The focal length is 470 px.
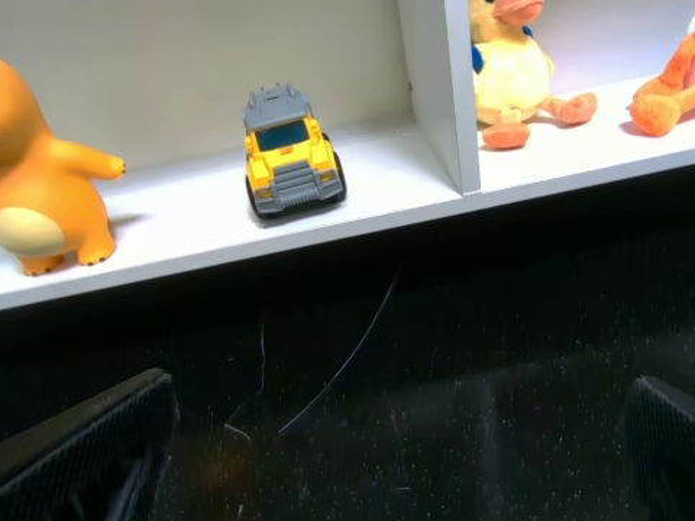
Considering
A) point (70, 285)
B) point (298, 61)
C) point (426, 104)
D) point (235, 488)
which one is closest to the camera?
point (235, 488)

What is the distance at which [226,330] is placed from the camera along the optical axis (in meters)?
0.394

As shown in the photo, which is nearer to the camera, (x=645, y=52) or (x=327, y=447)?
(x=327, y=447)

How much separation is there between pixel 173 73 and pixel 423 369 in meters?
0.340

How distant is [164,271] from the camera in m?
0.314

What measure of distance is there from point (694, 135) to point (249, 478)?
1.150 ft

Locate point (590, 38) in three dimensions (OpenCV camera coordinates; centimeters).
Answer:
(20.4, -18.7, 38.1)

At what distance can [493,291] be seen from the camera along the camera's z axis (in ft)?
1.181

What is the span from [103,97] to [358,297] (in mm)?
297

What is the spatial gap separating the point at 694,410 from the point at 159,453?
0.328ft

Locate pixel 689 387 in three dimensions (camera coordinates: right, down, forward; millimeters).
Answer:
(195, 72, 255)

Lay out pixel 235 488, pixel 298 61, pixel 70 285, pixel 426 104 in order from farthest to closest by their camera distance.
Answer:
1. pixel 298 61
2. pixel 426 104
3. pixel 70 285
4. pixel 235 488

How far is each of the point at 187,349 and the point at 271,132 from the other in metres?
0.196

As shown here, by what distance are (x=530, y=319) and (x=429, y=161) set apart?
0.448ft

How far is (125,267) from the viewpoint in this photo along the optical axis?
0.311m

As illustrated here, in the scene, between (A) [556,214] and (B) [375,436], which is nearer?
(B) [375,436]

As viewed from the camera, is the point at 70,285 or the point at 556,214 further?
the point at 556,214

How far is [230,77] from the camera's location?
0.434 metres

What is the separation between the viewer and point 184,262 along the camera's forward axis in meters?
0.310

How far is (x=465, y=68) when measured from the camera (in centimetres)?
26.1

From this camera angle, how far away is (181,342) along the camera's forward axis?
0.394 metres

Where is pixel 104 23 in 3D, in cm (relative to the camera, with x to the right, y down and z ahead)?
(-20.5, -20.1, 40.7)

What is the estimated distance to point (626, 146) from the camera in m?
0.295
